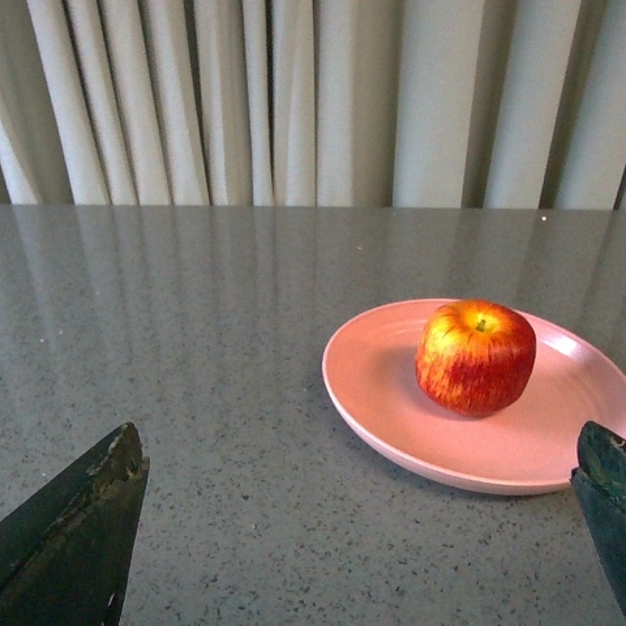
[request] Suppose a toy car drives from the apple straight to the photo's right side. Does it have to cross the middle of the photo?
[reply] no
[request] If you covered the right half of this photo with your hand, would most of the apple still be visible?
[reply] no
